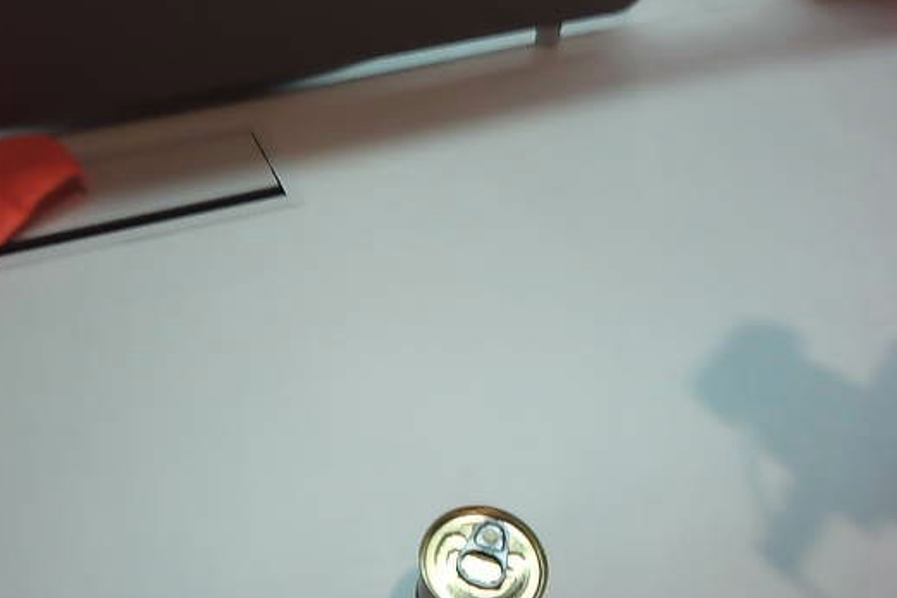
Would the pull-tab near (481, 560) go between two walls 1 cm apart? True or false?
false
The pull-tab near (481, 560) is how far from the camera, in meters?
about 0.340 m
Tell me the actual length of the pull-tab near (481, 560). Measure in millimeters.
about 28 mm
